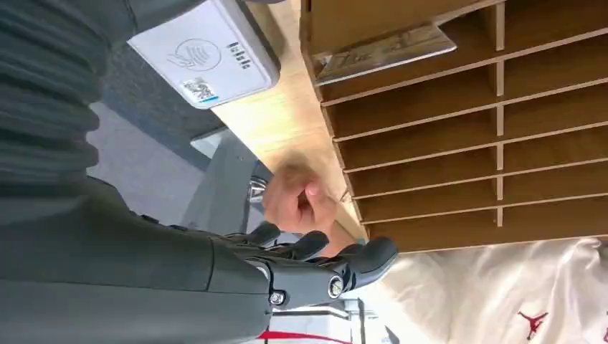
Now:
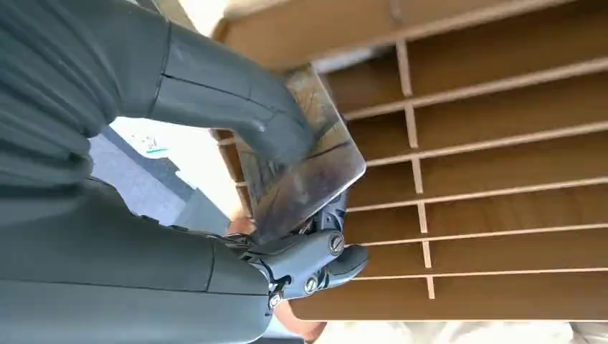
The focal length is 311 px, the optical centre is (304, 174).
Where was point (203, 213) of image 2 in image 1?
[224, 179]
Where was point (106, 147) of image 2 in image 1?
[118, 124]
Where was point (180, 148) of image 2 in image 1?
[231, 93]
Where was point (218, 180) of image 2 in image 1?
[260, 129]
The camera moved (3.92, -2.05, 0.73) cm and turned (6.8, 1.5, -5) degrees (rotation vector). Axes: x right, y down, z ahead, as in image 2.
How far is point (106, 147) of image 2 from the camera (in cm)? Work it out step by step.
Same point in image 1: (118, 124)
Lens distortion: small
With the camera's turn undone = (118, 124) rotated by (-6.8, -1.5, 5) degrees = (113, 144)
Parallax in x = 113 − 106 = 7 px, too small to triangulate
Depth by eye ≈ 152.0 cm
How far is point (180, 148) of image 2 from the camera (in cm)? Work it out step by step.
Same point in image 1: (231, 93)
Lens distortion: small
With the camera's turn undone = (231, 93) rotated by (-6.8, -1.5, 5) degrees = (230, 125)
Parallax in x = 230 − 180 = 50 px
Pixels from centre = 230 − 304 = -74 px
Depth = (focal length × move right − pixels from centre × move ahead) ÷ parallax = (311 × 3.92 − (-74) × 0.73) ÷ 50 = (1219.12 − (-54.02)) ÷ 50 = 1273.14 ÷ 50 = 25.5 cm
